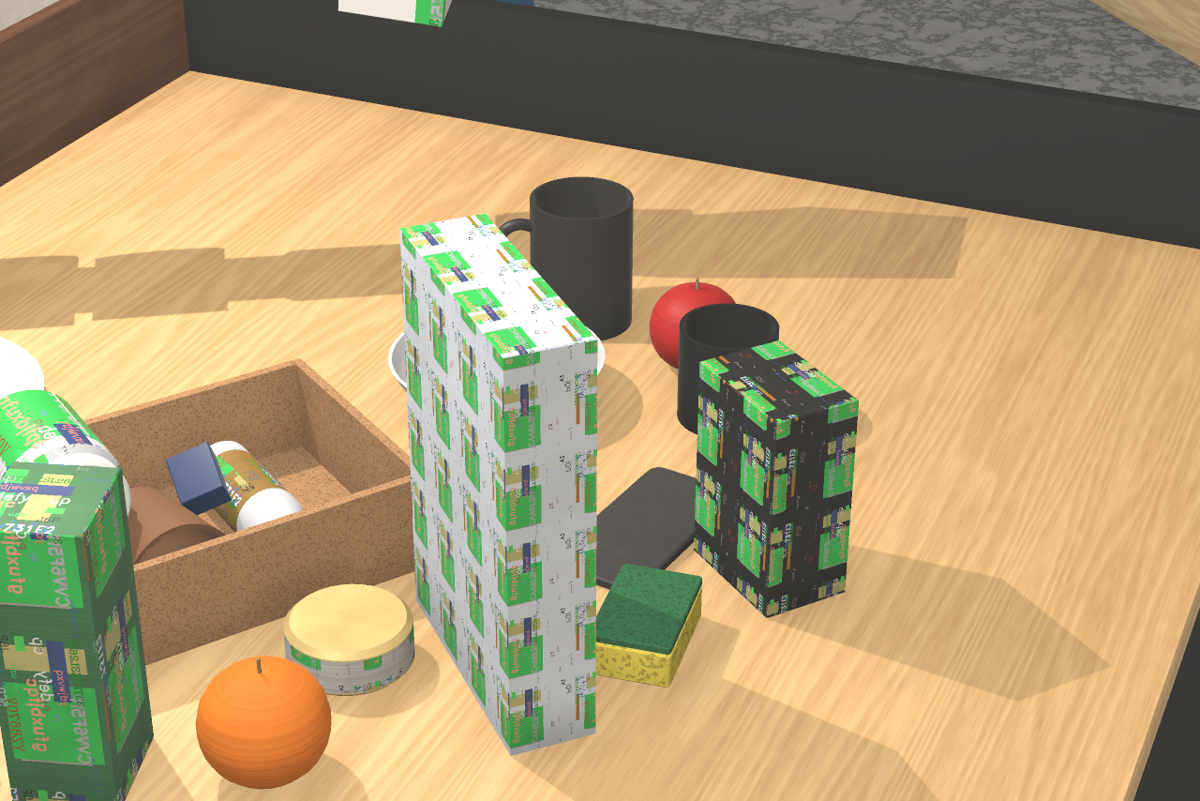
(1) Estimate the distance between the camera and the mug near column 584, row 248. Use a full sentence.
Solution: The mug near column 584, row 248 has a depth from the camera of 1.81 meters.
(2) Could you estimate how far the block near column 198, row 479 is from the camera? Use a full sentence.
Solution: Measured from the camera, the block near column 198, row 479 is 1.53 meters away.
(3) Can you tell how far pixel column 652, row 44 is from the camera? Use a full sentence.
Solution: From the lens, pixel column 652, row 44 is about 2.15 meters away.
(4) If I'm looking through this camera, how far away is the box near column 774, row 476? Use a full sentence.
Solution: The z-distance from the camera to the box near column 774, row 476 is 1.45 meters.
(5) How long would a straight line from the box near column 774, row 476 to the sponge near column 647, row 624 be? Use a full sentence.
Solution: The box near column 774, row 476 and the sponge near column 647, row 624 sit about 0.13 meters from each other.
(6) quick check: pixel column 734, row 541 or pixel column 962, row 52 closer to cam? Use a full sentence.
Solution: Between pixel column 734, row 541 and pixel column 962, row 52, the one more in the foreground is pixel column 734, row 541.
(7) Check: the sponge near column 647, row 624 nearer than 0.8 meters to camera? (Y/N)
Solution: N
